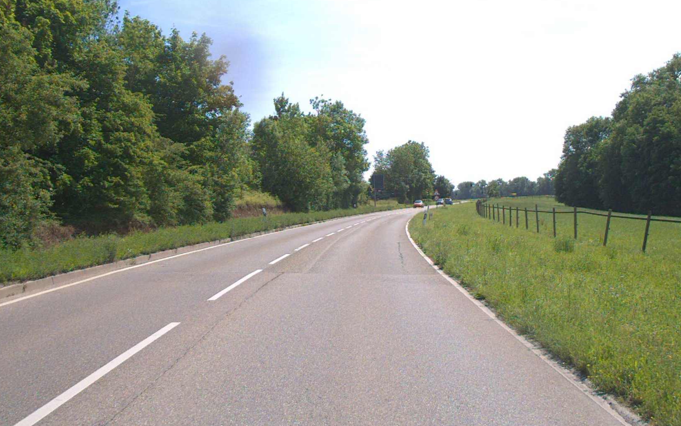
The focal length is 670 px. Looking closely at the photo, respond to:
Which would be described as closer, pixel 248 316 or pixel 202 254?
pixel 248 316

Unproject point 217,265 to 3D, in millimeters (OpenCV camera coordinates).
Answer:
(-2831, 1149, 15610)

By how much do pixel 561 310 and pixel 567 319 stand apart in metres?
0.43

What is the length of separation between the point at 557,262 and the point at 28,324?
436 inches

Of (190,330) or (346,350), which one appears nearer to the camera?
(346,350)

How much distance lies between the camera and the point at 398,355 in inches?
262

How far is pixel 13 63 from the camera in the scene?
16362 millimetres

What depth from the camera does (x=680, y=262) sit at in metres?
14.7

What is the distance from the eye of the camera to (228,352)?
6687mm

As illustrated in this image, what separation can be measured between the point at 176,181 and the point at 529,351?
28.9 meters

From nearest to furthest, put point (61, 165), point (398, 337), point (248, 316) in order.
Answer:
point (398, 337) < point (248, 316) < point (61, 165)

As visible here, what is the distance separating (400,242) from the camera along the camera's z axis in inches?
962

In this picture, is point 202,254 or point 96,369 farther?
point 202,254

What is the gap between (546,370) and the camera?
6.13 m

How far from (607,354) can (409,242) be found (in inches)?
713

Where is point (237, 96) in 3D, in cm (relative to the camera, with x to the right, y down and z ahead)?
(-653, -700, 4264)

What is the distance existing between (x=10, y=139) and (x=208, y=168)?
2145cm

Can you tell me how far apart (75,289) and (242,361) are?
622 centimetres

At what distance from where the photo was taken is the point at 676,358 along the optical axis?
570cm

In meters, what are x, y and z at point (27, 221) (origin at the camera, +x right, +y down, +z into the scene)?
(-8.84, 0.24, 19.21)

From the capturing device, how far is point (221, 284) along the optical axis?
39.4 ft

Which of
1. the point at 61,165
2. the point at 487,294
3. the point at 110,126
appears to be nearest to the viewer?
the point at 487,294

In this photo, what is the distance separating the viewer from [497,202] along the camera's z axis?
46581 mm
